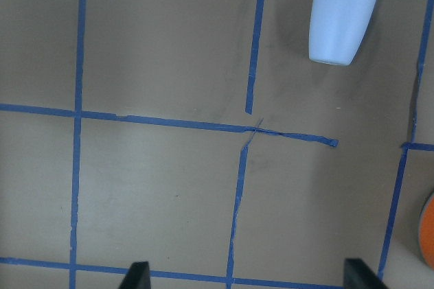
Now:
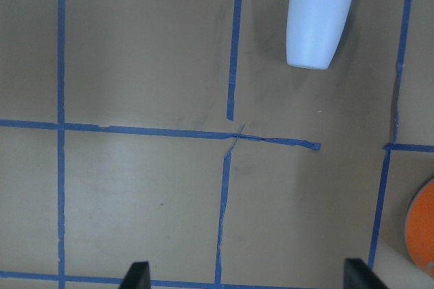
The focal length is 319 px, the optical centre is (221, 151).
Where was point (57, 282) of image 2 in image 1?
[68, 271]
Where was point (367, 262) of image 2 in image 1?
[376, 261]
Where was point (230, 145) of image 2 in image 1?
[247, 138]
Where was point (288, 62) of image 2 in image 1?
[310, 57]
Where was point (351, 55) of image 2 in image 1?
[372, 52]
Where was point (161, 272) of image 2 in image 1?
[172, 264]
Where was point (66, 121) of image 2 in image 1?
[83, 109]
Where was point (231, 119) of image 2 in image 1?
[250, 113]
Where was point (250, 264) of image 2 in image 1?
[262, 259]
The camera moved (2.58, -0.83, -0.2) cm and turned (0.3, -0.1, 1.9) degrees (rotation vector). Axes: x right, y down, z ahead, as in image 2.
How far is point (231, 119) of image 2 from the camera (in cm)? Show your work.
Same point in image 1: (250, 113)
Lens distortion: small
Corrected for the turn = (250, 113) rotated by (-0.3, 0.1, -1.9) degrees = (249, 114)
Shift in x = 249 − 231 = 18 px
Pixels from centre = 249 − 221 = 28 px
Depth = (focal length × move right − pixels from centre × move ahead) ÷ shift = (319 × 2.58 − 28 × (-0.2)) ÷ 18 = (823.02 − (-5.6)) ÷ 18 = 828.62 ÷ 18 = 46.0 cm
